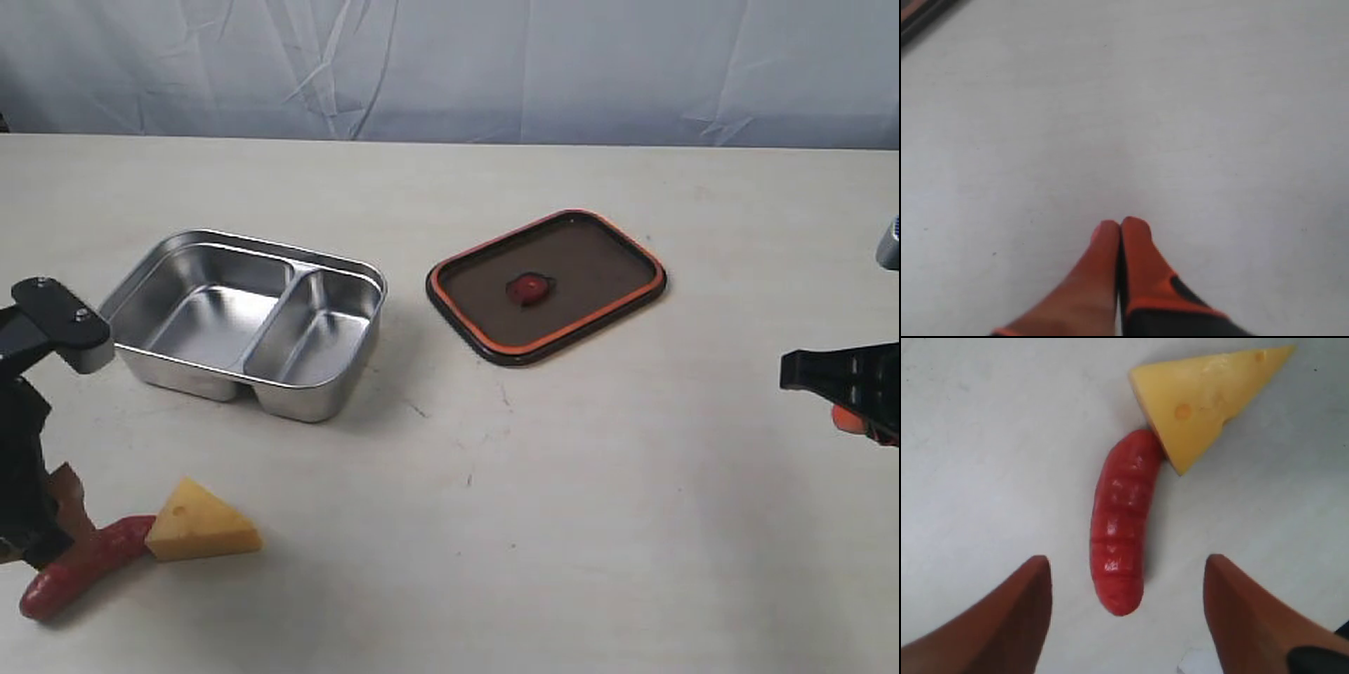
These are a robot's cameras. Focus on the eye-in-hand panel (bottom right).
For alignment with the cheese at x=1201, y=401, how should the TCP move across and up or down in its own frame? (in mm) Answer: right 31 mm, then up 56 mm
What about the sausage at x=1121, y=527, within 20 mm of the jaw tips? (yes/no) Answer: no
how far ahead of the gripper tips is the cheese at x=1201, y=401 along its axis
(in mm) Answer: ~50 mm
